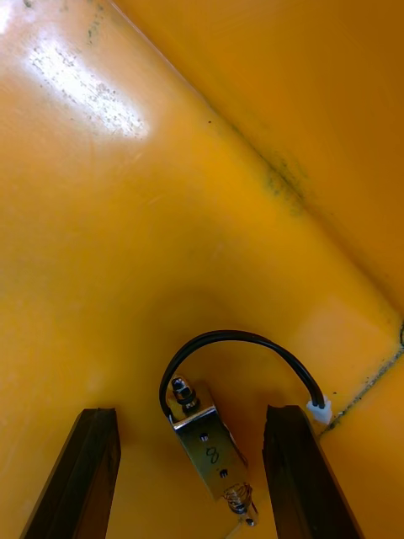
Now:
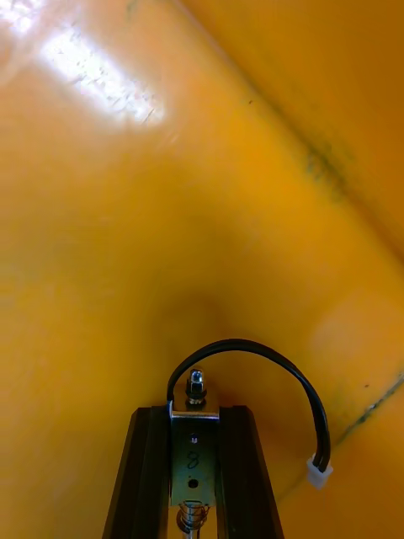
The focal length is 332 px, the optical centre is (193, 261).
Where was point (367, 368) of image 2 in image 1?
[334, 375]
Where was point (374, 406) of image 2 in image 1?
[342, 412]
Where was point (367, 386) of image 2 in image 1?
[335, 393]
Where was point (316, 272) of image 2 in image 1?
[280, 283]
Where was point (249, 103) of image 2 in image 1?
[208, 122]
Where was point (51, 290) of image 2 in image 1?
[18, 307]
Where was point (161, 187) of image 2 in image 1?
[125, 204]
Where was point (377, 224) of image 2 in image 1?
[336, 236]
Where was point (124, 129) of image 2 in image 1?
[88, 148]
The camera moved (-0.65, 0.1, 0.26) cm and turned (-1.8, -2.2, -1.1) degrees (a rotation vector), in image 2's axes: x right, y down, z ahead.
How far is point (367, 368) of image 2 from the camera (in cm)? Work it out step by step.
Same point in image 1: (334, 375)
Lens distortion: small
Without the rotation = (334, 375) rotated by (1.8, 2.2, 1.1) degrees = (346, 368)
Disparity in x = 346 − 367 = -21 px
Pixels from centre = 346 − 193 = 153 px
Depth = (focal length × move right − pixels from centre × move ahead) / disparity = (332 × (-0.65) − 153 × 0.26) / (-21) = (-215.8 − 39.78) / (-21) = -255.58 / (-21) = 12.2 cm
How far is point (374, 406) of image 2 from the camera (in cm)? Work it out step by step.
Same point in image 1: (342, 412)
Lens distortion: small
Without the rotation = (342, 412) rotated by (1.8, 2.2, 1.1) degrees = (353, 405)
Disparity in x = 353 − 374 = -21 px
Pixels from centre = 353 − 193 = 160 px
Depth = (focal length × move right − pixels from centre × move ahead) / disparity = (332 × (-0.65) − 160 × 0.26) / (-21) = (-215.8 − 41.6) / (-21) = -257.4 / (-21) = 12.3 cm
